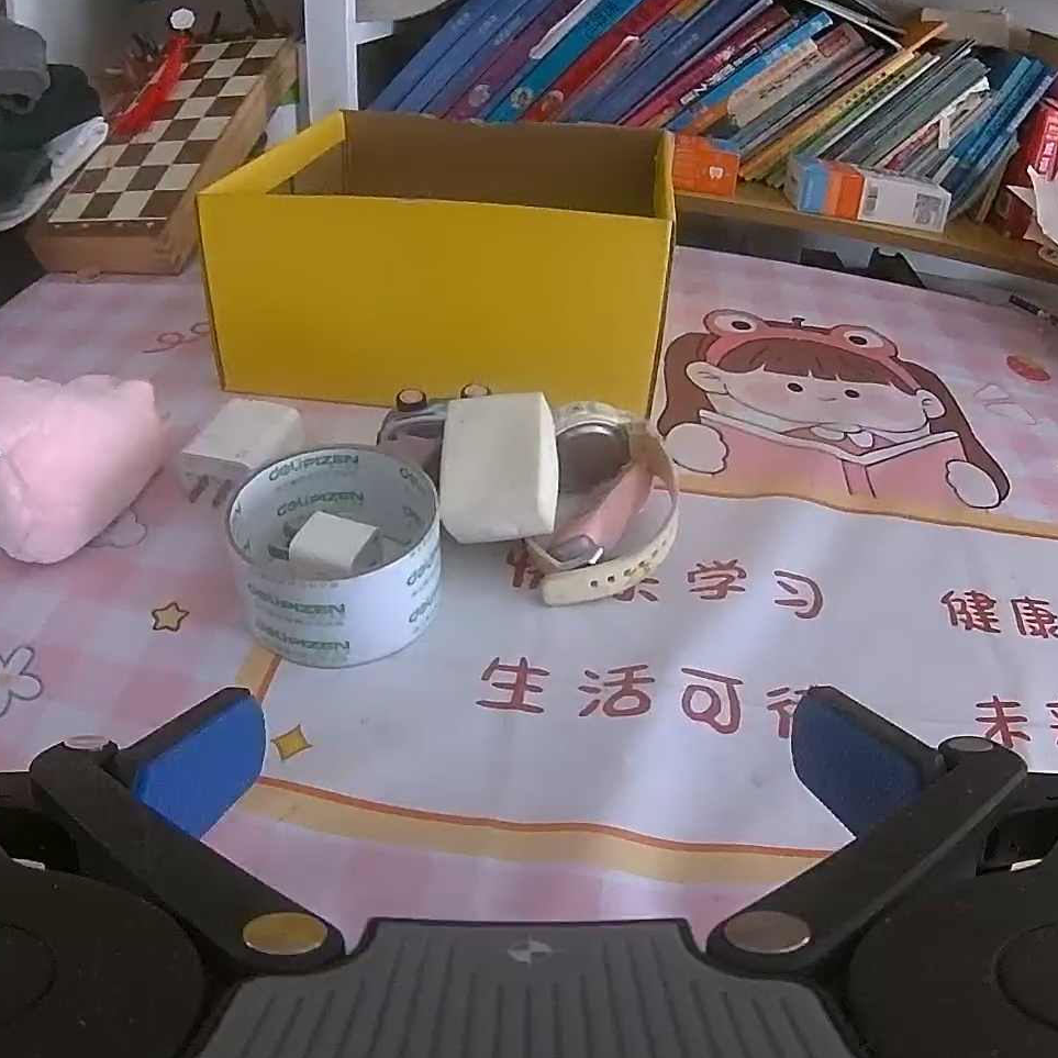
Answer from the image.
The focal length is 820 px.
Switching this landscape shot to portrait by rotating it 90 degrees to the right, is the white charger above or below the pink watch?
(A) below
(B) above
B
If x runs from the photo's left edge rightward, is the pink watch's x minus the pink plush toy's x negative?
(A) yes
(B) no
B
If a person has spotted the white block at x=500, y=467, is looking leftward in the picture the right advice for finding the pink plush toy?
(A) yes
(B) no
A
